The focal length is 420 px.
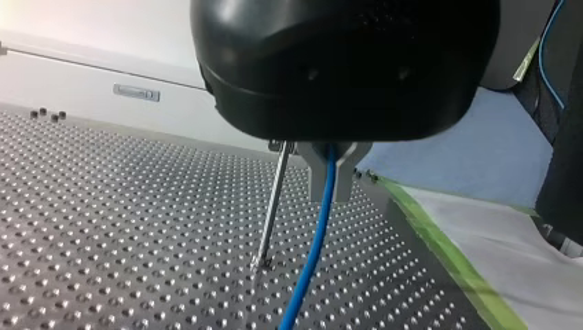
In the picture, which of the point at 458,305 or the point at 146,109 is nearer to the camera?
the point at 458,305

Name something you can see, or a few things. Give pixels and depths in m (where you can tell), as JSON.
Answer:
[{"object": "thin metal post", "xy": [271, 202], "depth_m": 0.350}, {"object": "cable", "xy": [312, 250]}, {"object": "table", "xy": [103, 227], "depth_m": 0.368}]

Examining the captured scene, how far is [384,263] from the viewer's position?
42.4 cm

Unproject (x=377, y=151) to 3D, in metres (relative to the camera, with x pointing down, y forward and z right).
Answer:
(-0.063, 1.002, 0.195)

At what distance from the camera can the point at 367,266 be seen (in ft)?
1.338

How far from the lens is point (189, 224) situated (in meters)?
0.407

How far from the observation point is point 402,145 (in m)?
1.025

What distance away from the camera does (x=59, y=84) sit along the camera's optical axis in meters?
1.090

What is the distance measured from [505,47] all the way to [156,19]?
3.390 feet

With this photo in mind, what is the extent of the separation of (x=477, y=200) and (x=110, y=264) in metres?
0.676

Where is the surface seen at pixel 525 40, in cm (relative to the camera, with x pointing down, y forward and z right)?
(-38.1, 116.0, 63.6)

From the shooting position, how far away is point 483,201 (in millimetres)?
786

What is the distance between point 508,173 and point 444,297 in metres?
0.682

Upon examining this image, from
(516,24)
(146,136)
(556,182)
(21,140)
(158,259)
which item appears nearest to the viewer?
(158,259)

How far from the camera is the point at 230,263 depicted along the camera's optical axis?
0.356 metres

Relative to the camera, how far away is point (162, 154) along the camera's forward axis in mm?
600

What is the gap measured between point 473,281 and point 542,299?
0.086 meters

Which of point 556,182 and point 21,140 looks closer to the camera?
point 21,140
